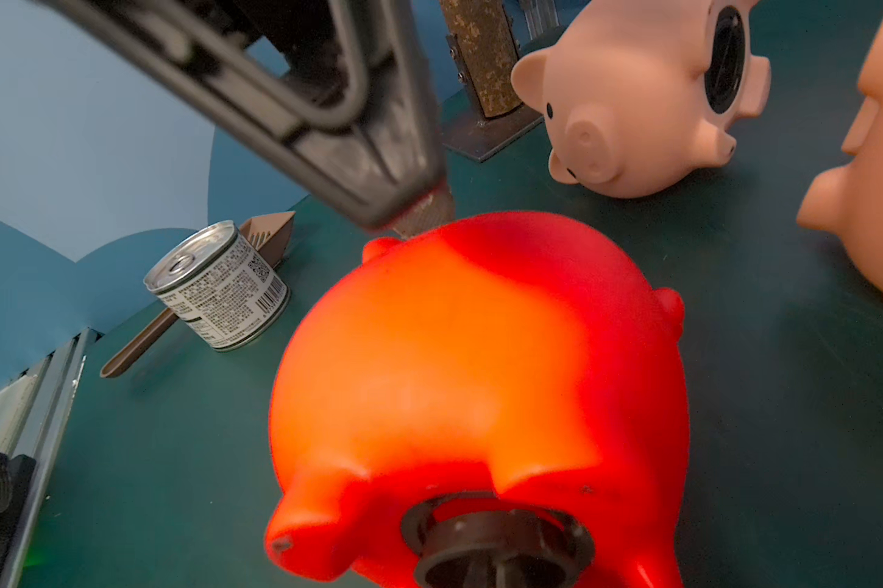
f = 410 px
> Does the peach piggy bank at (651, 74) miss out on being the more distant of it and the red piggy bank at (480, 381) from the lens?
no
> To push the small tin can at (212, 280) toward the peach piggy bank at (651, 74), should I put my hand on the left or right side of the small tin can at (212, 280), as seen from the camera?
left
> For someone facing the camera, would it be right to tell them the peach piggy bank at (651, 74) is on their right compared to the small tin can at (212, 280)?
no
